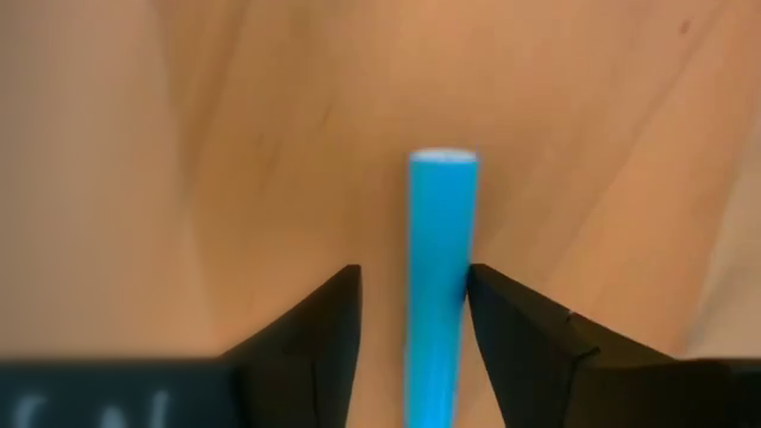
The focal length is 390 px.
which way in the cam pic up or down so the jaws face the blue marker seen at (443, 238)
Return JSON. {"estimate": "up"}
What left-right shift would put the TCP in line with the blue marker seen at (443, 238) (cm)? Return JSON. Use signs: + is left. {"left_cm": -0.5}
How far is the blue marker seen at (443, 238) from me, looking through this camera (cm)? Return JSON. {"estimate_cm": 10.1}
